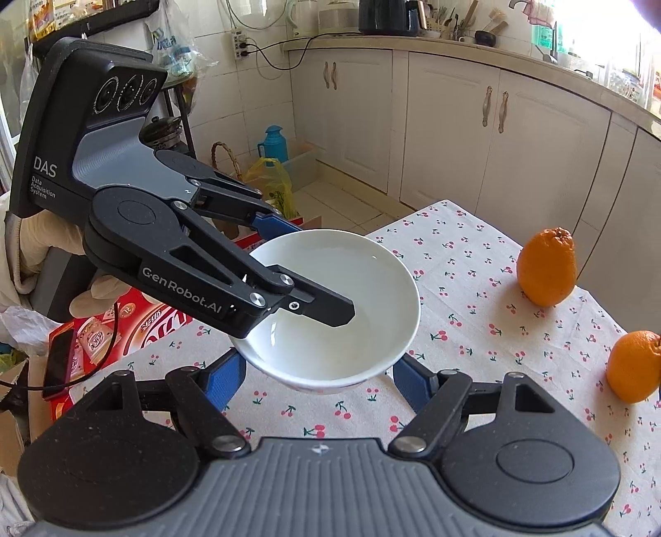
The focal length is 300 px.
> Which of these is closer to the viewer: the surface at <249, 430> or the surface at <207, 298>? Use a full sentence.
Depth-wise, of the surface at <249, 430> and the surface at <207, 298>, the nearer is the surface at <207, 298>.
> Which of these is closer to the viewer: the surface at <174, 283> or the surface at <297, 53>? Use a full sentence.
Depth-wise, of the surface at <174, 283> and the surface at <297, 53>, the nearer is the surface at <174, 283>.
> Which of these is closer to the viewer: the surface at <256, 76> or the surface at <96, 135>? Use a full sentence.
Depth-wise, of the surface at <256, 76> and the surface at <96, 135>, the nearer is the surface at <96, 135>.
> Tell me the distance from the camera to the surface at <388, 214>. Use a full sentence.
The estimated depth of the surface at <388, 214> from the camera is 56.8in.
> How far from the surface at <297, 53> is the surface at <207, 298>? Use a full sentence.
The direct distance between the surface at <207, 298> and the surface at <297, 53> works out to 68.2in.
